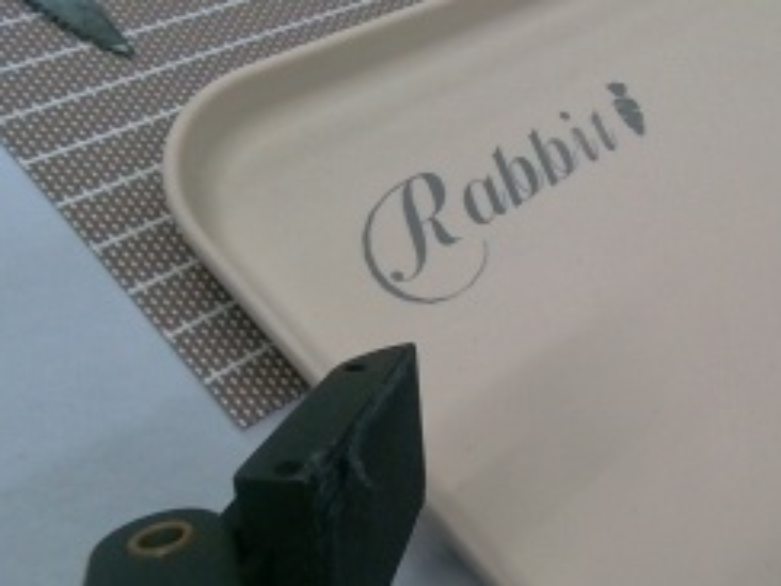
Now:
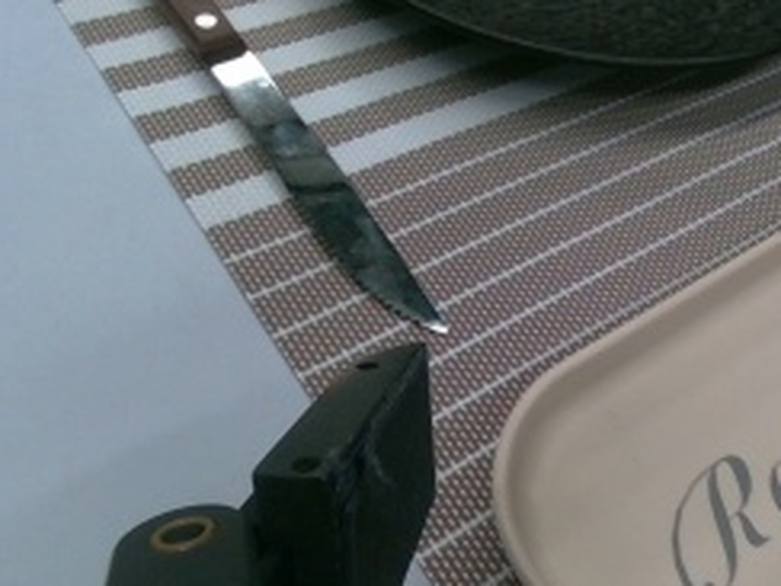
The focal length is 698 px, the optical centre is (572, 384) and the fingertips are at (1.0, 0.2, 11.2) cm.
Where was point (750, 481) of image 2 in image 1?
[444, 194]
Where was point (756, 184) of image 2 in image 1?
out of view
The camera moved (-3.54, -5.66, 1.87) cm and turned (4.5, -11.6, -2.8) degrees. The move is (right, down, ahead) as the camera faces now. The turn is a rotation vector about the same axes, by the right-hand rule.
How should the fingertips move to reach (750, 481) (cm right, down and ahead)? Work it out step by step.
Same point in image 1: (444, 194)
Lens distortion: small
With the camera's turn undone = (444, 194) rotated by (-4.5, 11.6, 2.8) degrees = (596, 252)
Disparity in y = 252 - 481 = -229 px
Pixels from centre = 252 - 384 = -132 px
Depth = (focal length * move down - pixels from centre * move ahead) / disparity = (698 * (-5.66) - (-132) * 1.87) / (-229) = (-3950.68 - (-246.84)) / (-229) = -3703.84 / (-229) = 16.2 cm
Right of the camera = (x - centre x) * depth / focal length = (750 - 572) * 16.2 / 698 = 4.1 cm
Down from the camera = (y - centre y) * depth / focal length = (481 - 384) * 16.2 / 698 = 2.3 cm
From the fingertips = (right, down, depth) - fingertips = (4.1, 2.3, 16.2) - (1.0, 0.2, 11.2) = (3.1, 2.1, 5.0) cm
Is that point where the fingertips would close? no
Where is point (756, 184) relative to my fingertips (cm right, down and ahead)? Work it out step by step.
Same point in image 1: out of view, so can't triangulate
Depth ~ 21.2 cm
Right of the camera = (x - centre x) * depth / focal length = (756 - 572) * 21.2 / 698 = 5.6 cm
Down from the camera = (y - centre y) * depth / focal length = (184 - 384) * 21.2 / 698 = -6.1 cm
From the fingertips = (right, down, depth) - fingertips = (5.6, -6.1, 21.2) - (1.0, 0.2, 11.2) = (4.6, -6.3, 10.0) cm
Is that point where the fingertips would close? no
